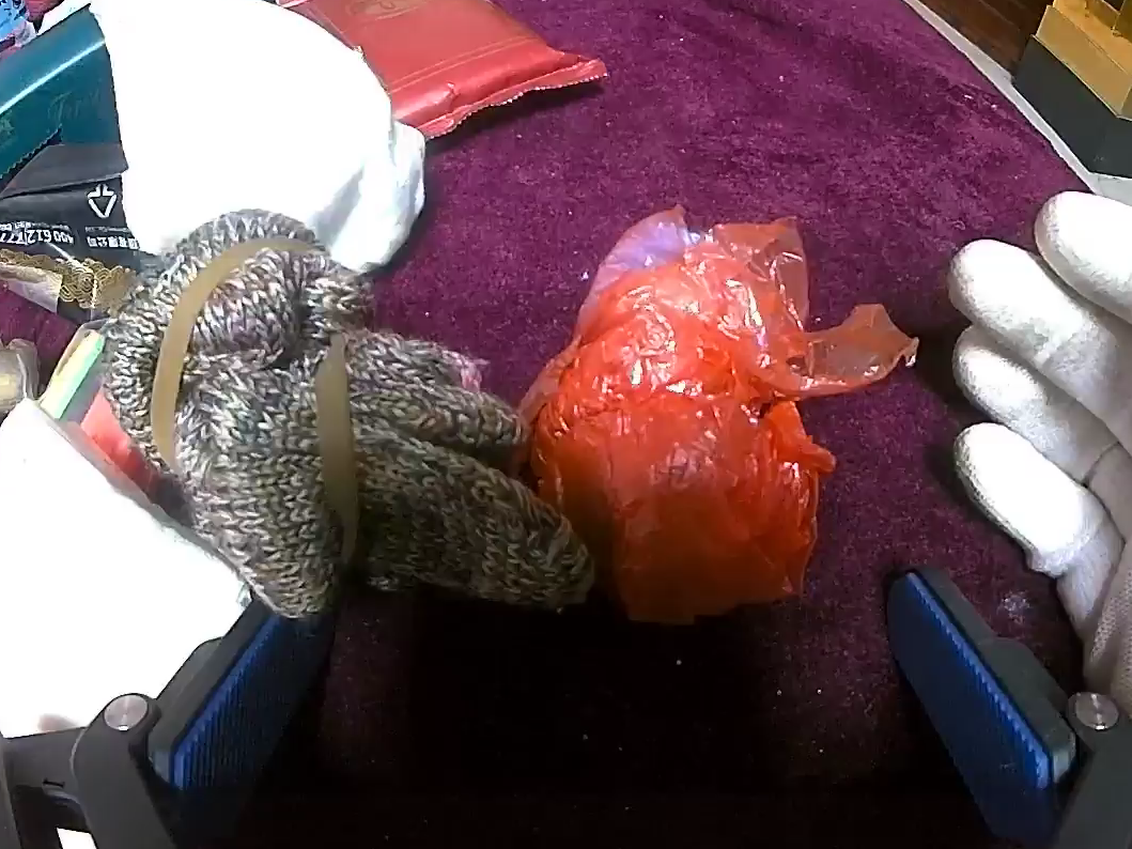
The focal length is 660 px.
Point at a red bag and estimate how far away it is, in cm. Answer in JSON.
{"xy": [670, 446], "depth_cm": 9.1}
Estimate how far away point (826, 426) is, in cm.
13.3
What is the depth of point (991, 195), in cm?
17.8
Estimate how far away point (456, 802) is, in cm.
9.0
